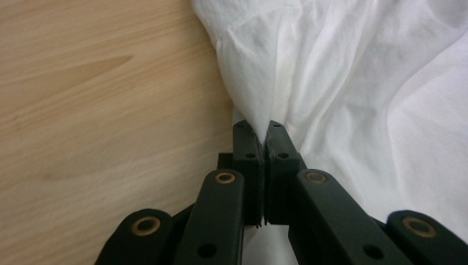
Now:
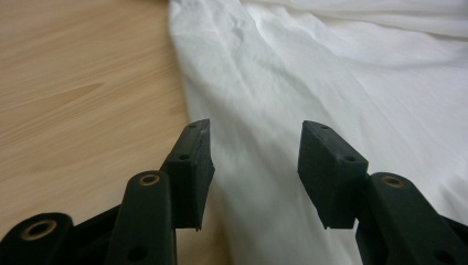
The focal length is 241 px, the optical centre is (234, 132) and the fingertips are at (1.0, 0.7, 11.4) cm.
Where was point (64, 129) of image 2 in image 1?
[83, 120]
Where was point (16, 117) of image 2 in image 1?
[16, 96]
